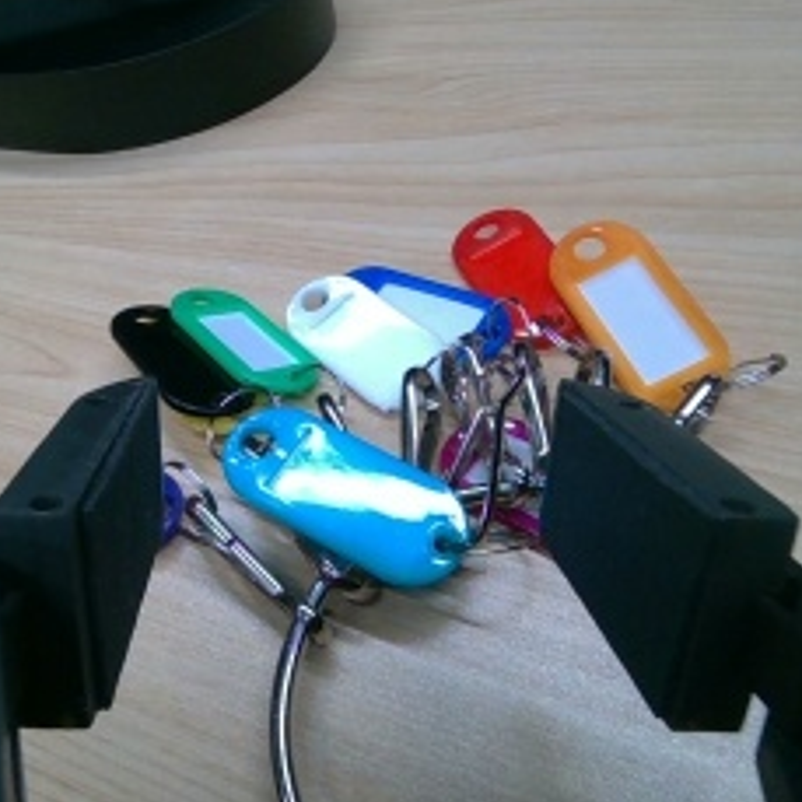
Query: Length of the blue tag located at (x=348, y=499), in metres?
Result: 0.048 m
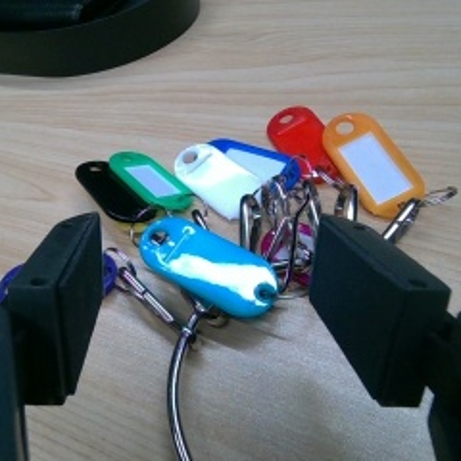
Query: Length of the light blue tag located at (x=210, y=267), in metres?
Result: 0.047 m
